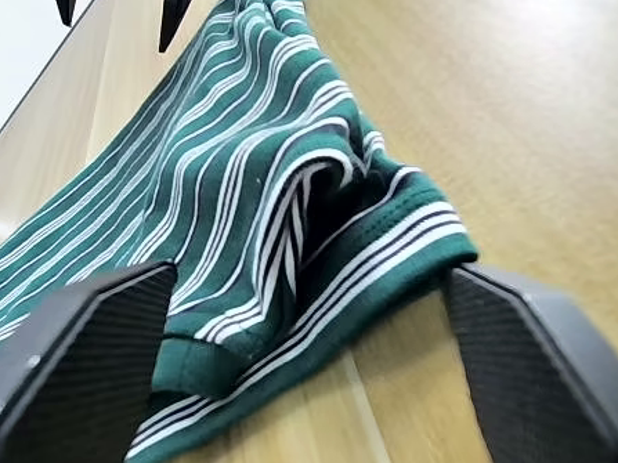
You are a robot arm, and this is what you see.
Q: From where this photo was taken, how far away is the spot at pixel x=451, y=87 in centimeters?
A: Roughly 14.0 cm.
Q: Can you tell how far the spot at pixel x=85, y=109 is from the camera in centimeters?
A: Roughly 43.4 cm.
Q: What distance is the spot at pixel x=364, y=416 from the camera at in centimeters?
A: Roughly 11.0 cm.
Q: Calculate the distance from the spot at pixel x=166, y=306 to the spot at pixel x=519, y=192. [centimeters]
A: Roughly 9.3 cm.
